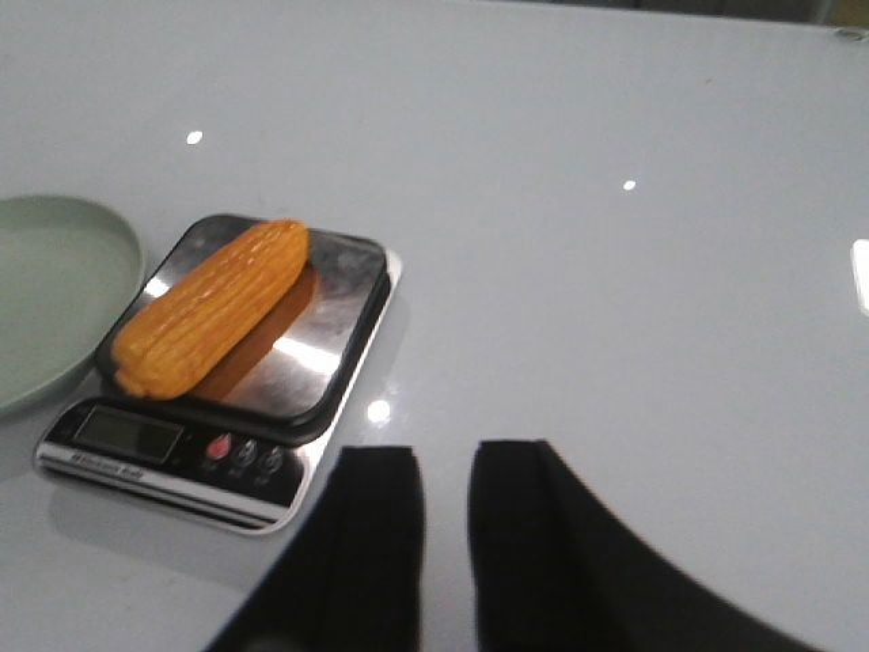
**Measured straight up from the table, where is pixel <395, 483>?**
23.3 centimeters

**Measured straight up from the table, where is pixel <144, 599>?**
0.0 centimeters

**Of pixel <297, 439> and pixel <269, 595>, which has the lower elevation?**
pixel <297, 439>

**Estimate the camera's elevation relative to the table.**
32.7 centimeters

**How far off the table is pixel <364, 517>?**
23.7 centimeters

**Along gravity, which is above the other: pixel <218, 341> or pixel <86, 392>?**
pixel <218, 341>

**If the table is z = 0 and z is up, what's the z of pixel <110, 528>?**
0.0 centimeters

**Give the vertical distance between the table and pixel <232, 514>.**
2.3 centimeters

